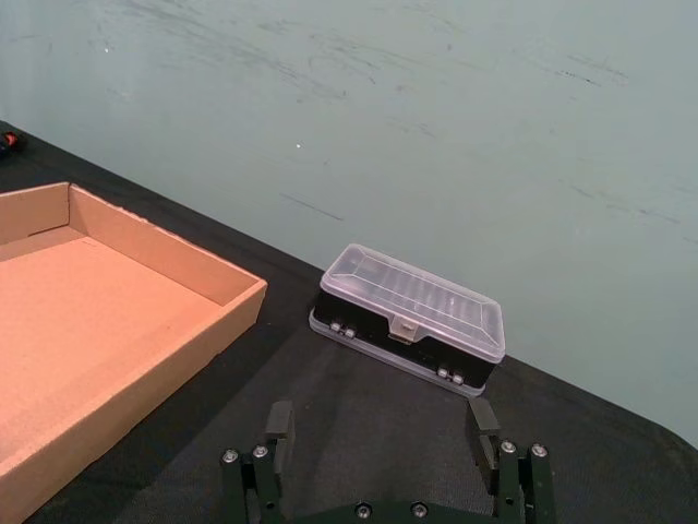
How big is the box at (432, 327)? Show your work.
Real size ≈ 15.4 cm
Endpoints: (320, 281), (502, 357)
Apparent size = √((502 - 320)² + (357 - 281)²) = 197 px
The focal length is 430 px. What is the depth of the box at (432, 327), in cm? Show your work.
Depth = focal length · real size / apparent size = 430 · 15.4 / 197 = 33.6 cm
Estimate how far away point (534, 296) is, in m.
0.667
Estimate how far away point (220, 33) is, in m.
0.689
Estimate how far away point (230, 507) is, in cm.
11.9
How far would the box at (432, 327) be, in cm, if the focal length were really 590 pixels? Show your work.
Depth = focal length · real size / apparent size = 590 · 15.4 / 197 = 46.1 cm
